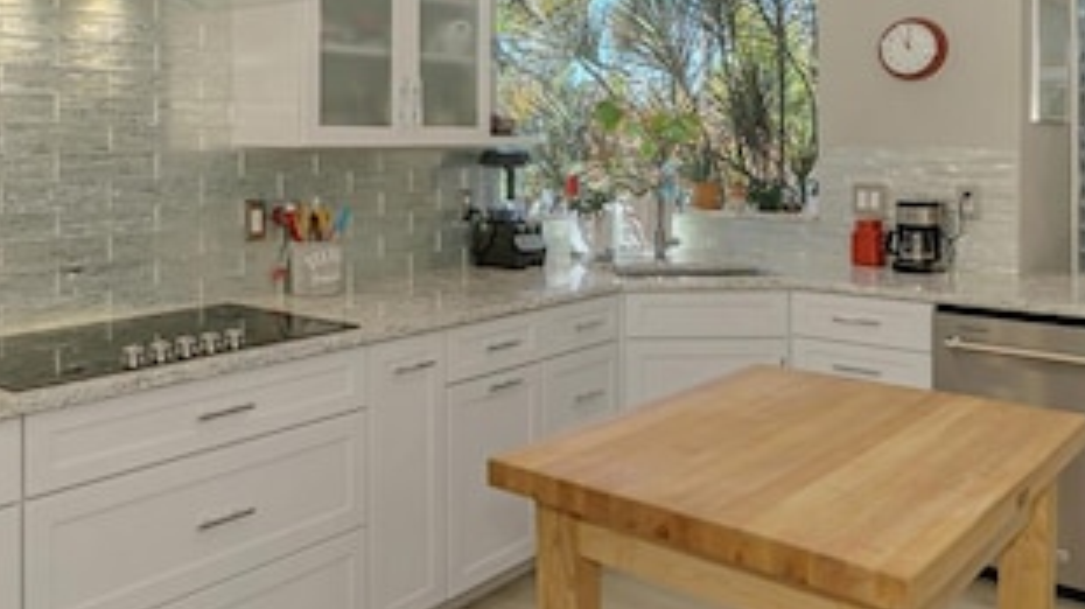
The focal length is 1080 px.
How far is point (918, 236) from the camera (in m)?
3.684
